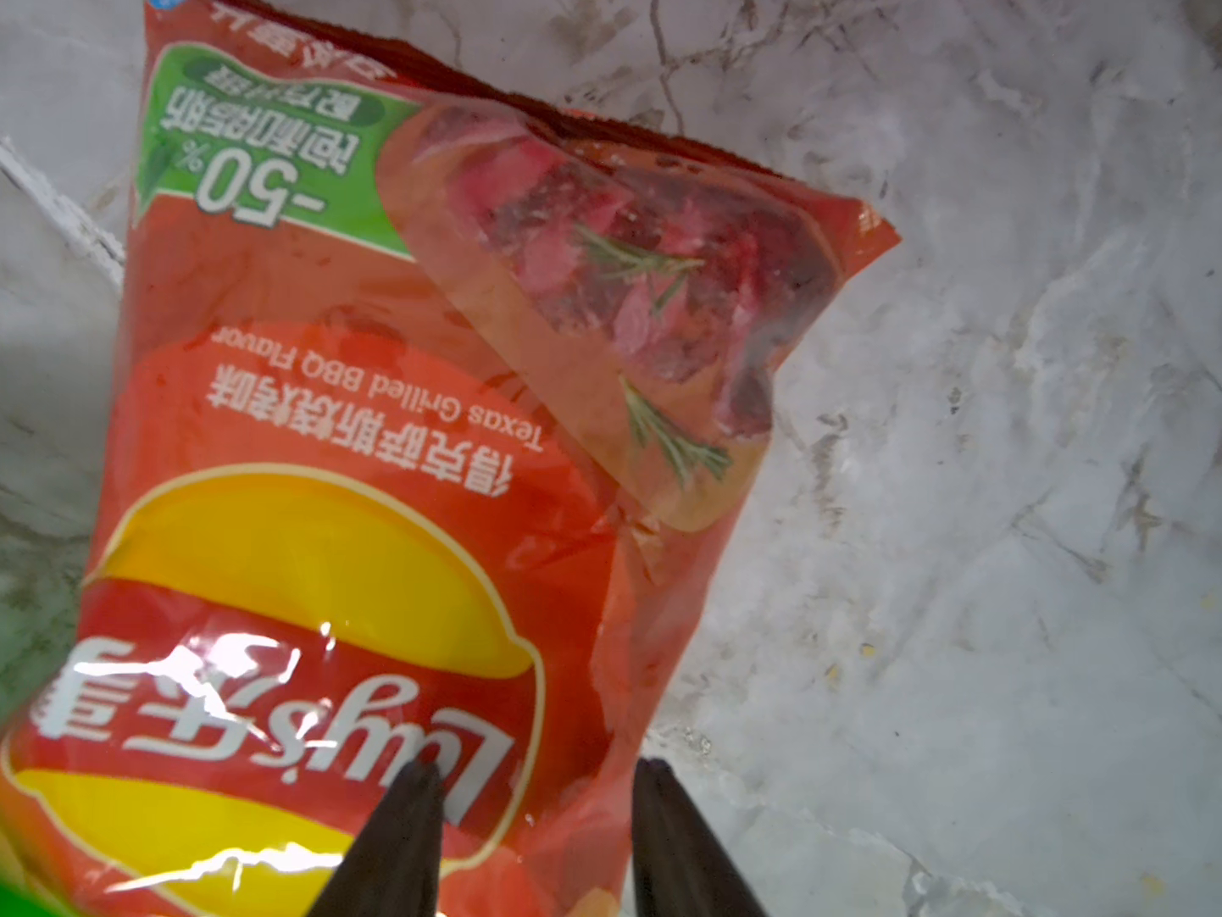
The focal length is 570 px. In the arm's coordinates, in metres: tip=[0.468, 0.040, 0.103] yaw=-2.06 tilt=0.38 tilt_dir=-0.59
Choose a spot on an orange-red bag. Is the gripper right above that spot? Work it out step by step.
Orange-red bag: at (473, 303)
Where the gripper would land: (541, 789)
Error right in the picture ≈ -0.011 m
Error up in the picture ≈ 0.074 m
Picture right, in the arm's axes = (cos(yaw), sin(yaw)) = (cos(-2.06), sin(-2.06)) = (-0.470, -0.883)
Picture up, in the arm's axes = (-sin(yaw), cos(yaw)) = (0.883, -0.470)
Move = error right × picture right + error up × picture up = -0.011 × (-0.470, -0.883) + 0.074 × (0.883, -0.470) = (0.071, -0.025) m
Target = tip + move = (0.468, 0.040) + (0.071, -0.025) = (0.539, 0.015) m
Length of the move = √(0.071² + (-0.025)²) = 0.075 m
Lined up (within 0.02 m)? 0.075 ≥ 0.02, so no
